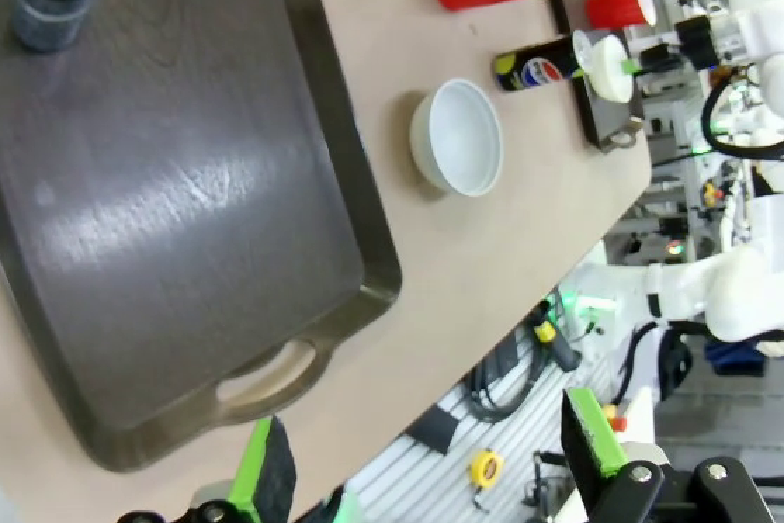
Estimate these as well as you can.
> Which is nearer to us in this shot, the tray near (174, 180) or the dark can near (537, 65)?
The tray.
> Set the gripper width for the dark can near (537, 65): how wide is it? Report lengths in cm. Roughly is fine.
4 cm.
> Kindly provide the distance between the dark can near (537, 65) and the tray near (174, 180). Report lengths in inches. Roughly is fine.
16 in.
